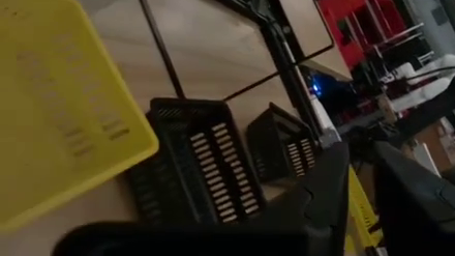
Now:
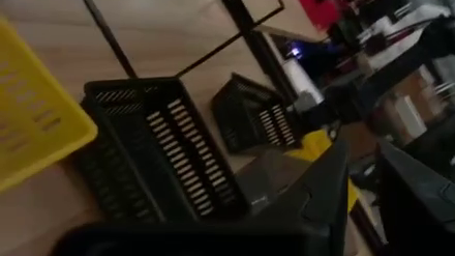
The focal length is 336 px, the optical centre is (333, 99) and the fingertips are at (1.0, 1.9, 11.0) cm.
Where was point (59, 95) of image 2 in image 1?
[130, 107]
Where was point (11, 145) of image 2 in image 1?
[77, 151]
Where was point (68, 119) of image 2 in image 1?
[136, 131]
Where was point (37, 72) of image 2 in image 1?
[117, 83]
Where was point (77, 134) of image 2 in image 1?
[142, 146]
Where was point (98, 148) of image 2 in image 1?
[152, 163]
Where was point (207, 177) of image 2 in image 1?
[240, 204]
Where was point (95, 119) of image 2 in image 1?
[157, 134]
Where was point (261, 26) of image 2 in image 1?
[309, 61]
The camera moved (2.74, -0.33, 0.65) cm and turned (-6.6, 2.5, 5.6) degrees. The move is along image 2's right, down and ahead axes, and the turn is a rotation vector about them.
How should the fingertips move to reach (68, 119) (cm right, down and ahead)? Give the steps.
In image 1: (136, 131)
Lens distortion: small
Without the rotation = (136, 131) rotated by (6.6, -2.5, -5.6) degrees = (120, 113)
Disparity in x = 120 − 68 = 52 px
Pixels from centre = 120 − 333 = -213 px
Depth = (focal length × move right − pixels from centre × move ahead) / disparity = (336 × 2.74 − (-213) × 0.65) / 52 = (920.64 − (-138.45)) / 52 = 1059.09 / 52 = 20.4 cm
Right of the camera ≈ -16.3 cm
Down from the camera ≈ 1.2 cm
From the fingertips = (right, down, depth) − fingertips = (-16.3, 1.2, 20.4) − (1.0, 1.9, 11.0) = (-17.3, -0.7, 9.4) cm
If I closed now, would that point be between the fingertips? no
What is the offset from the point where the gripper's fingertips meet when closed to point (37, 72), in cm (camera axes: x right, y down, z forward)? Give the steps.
In image 1: (117, 83)
Lens distortion: small
Without the rotation = (117, 83) rotated by (6.6, -2.5, -5.6) degrees = (91, 66)
Disparity in x = 91 − 37 = 54 px
Pixels from centre = 91 − 333 = -242 px
Depth = (focal length × move right − pixels from centre × move ahead) / disparity = (336 × 2.74 − (-242) × 0.65) / 54 = (920.64 − (-157.3)) / 54 = 1077.94 / 54 = 20.0 cm
Right of the camera ≈ -17.9 cm
Down from the camera ≈ -1.7 cm
From the fingertips = (right, down, depth) − fingertips = (-17.9, -1.7, 20.0) − (1.0, 1.9, 11.0) = (-18.9, -3.6, 9.0) cm
If I closed now, would that point be between the fingertips? no
